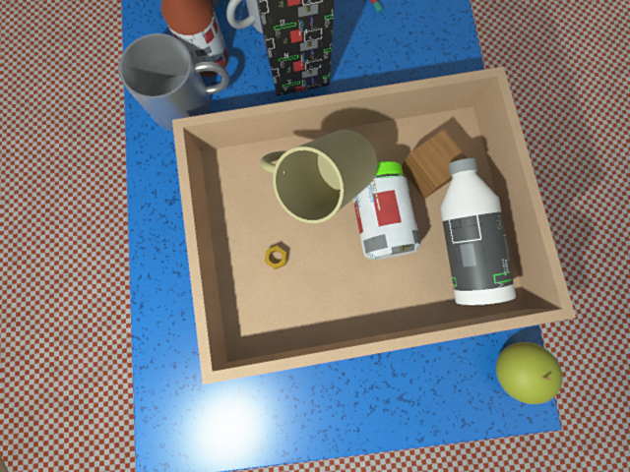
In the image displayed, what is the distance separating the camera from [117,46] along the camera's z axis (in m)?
1.413

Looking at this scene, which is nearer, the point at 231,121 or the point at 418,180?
the point at 231,121

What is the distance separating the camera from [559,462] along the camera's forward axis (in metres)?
1.160

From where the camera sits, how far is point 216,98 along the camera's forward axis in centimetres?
54.6

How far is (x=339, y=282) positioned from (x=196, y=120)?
0.261 metres

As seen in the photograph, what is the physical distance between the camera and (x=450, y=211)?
0.437m

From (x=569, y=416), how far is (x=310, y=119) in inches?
49.03

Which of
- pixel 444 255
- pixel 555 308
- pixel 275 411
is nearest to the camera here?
pixel 555 308

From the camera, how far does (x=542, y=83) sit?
1381mm

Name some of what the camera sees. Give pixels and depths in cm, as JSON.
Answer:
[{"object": "bottle", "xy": [475, 239], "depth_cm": 42.0}, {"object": "jar", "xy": [387, 214], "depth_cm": 44.3}, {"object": "mug", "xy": [162, 74], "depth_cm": 53.5}]

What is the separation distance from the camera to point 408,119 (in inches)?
21.13

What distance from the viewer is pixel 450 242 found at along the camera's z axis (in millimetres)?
443

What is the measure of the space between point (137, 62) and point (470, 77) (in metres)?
0.408

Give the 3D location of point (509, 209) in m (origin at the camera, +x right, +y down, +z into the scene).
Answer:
(0.244, -0.033, 0.492)

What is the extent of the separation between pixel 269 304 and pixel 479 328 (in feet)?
0.804

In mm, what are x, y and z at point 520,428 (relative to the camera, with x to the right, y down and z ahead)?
(245, 230, 468)

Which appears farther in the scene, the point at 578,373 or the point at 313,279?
the point at 578,373

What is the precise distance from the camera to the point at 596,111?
1.361 meters
